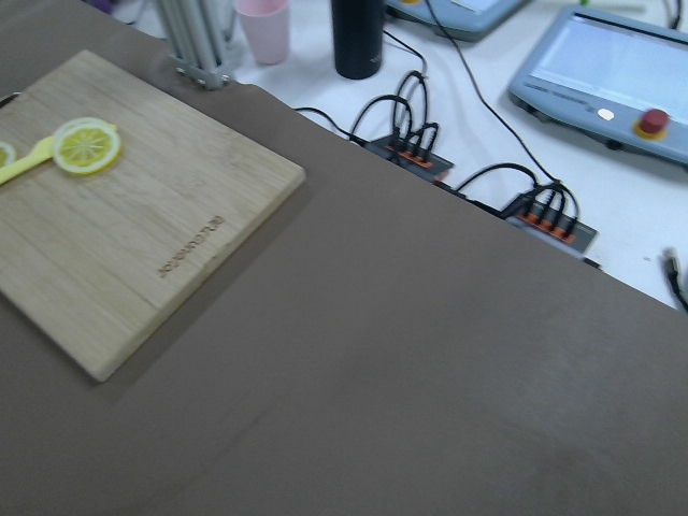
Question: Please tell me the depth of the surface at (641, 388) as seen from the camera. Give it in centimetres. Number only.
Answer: 34.5

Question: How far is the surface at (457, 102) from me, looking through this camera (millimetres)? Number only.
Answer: 650

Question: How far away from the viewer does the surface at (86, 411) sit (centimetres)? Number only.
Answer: 35.9

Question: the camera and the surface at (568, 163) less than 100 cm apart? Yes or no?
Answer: Yes

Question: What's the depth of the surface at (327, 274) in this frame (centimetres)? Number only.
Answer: 40.8

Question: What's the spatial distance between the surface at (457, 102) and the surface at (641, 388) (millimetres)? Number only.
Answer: 427

